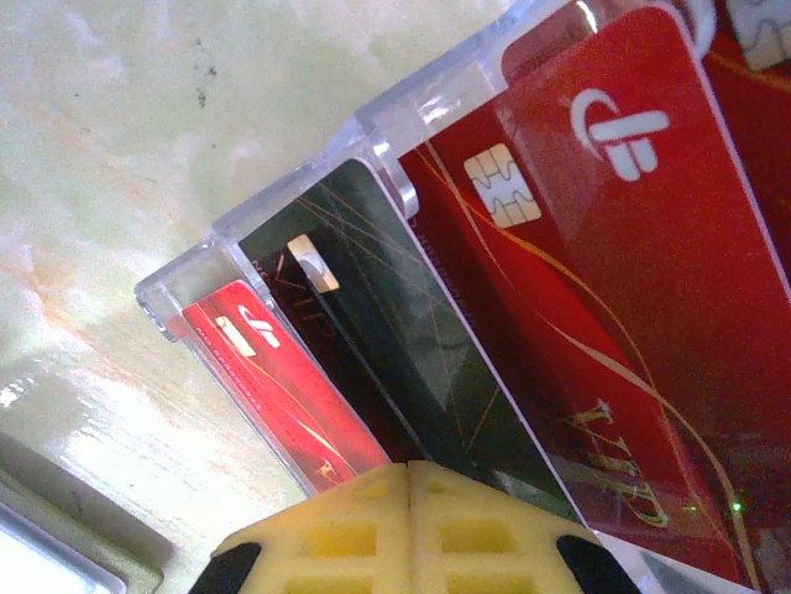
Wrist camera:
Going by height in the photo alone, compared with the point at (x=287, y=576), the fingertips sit higher.
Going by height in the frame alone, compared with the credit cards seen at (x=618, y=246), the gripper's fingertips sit lower.
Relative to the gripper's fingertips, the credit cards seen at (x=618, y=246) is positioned 26 millimeters right, 52 millimeters up and 10 millimeters back.
